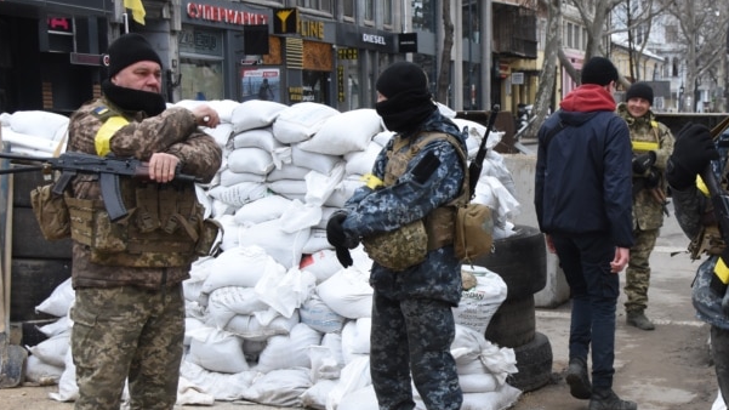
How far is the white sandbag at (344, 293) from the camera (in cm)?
601.2
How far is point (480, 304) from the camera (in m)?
5.754
